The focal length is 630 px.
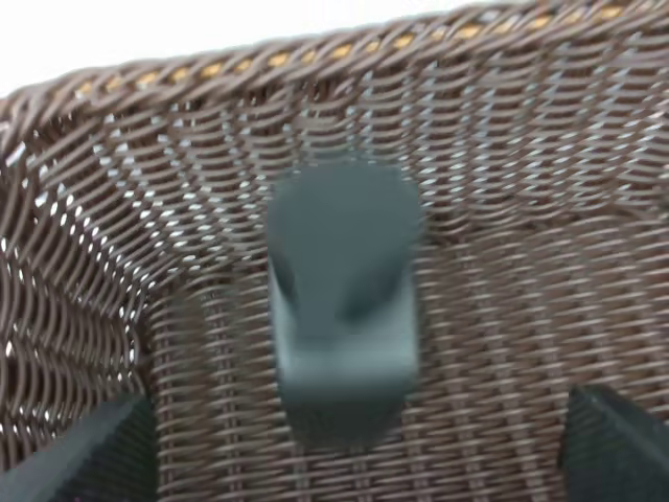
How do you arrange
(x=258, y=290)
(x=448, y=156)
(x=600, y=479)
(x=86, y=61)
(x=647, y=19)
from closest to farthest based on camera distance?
(x=600, y=479)
(x=647, y=19)
(x=448, y=156)
(x=258, y=290)
(x=86, y=61)

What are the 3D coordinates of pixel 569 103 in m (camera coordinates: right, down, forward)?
(0.081, -0.054, 0.227)

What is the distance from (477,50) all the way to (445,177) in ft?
0.18

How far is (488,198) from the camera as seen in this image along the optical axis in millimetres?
260

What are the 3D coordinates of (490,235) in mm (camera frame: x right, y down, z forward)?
(64, -9, 270)

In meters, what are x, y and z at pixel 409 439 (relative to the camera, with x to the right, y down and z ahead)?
(0.026, 0.070, 0.243)

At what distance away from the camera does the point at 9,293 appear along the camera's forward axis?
0.19 metres

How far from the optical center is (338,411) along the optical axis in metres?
0.17

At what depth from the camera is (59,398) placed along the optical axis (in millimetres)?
201

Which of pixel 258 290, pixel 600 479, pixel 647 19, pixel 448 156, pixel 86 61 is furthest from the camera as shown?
pixel 86 61

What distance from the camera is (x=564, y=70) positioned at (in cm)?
21.6

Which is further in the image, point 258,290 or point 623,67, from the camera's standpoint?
point 258,290

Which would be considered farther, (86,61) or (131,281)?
(86,61)

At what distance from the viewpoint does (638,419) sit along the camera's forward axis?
0.338ft

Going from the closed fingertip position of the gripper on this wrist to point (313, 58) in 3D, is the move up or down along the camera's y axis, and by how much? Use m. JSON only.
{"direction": "up", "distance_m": 0.093}

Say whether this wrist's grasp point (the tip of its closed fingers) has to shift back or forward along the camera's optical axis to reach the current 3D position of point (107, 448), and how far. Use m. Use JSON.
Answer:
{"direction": "back", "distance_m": 0.022}

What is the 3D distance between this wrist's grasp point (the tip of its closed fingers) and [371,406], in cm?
4.9

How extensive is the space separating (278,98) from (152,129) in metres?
0.04

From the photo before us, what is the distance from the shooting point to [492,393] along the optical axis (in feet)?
0.81

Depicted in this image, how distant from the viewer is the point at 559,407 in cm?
24.3

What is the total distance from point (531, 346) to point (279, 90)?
0.14 metres

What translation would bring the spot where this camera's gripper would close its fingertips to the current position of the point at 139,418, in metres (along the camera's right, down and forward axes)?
(-0.039, -0.001, -0.009)

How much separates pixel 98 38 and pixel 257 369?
18.5cm

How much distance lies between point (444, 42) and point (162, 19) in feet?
0.56

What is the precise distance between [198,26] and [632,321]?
0.787ft

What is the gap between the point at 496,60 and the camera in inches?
8.21

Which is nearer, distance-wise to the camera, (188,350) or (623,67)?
(623,67)
